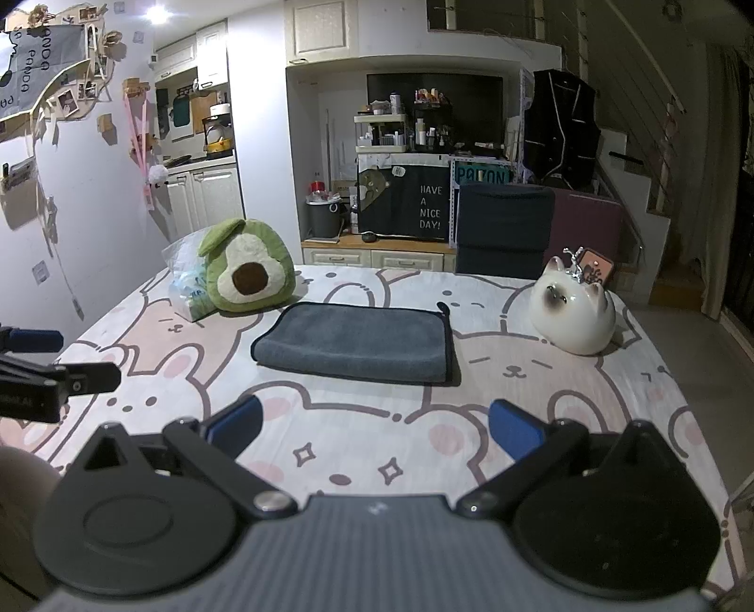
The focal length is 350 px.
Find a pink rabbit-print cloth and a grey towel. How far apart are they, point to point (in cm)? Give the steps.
Pink rabbit-print cloth: at (331, 434), depth ≈ 40.5 cm
Grey towel: at (341, 341), depth ≈ 54.7 cm
Gap across the image ≈ 10.5 cm
Depth gap = 54.7 - 40.5 = 14.2 cm
Total distance = √(gap across the image² + depth gap²) = √(10.5² + 14.2²) = 17.7 cm
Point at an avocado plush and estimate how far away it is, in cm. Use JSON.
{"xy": [249, 264], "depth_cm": 62.0}
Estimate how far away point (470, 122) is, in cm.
208.9
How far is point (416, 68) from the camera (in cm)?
190.7
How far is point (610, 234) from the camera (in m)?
1.682
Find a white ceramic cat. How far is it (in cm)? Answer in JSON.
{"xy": [574, 313], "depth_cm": 48.3}
